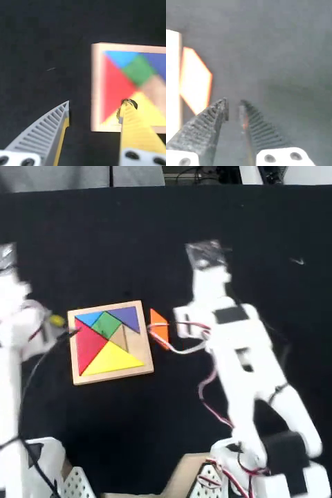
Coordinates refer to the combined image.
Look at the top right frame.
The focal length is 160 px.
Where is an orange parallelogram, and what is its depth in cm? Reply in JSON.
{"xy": [195, 85], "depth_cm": 17.9}
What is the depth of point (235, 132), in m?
0.179
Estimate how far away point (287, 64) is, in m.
0.175
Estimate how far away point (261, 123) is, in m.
0.099
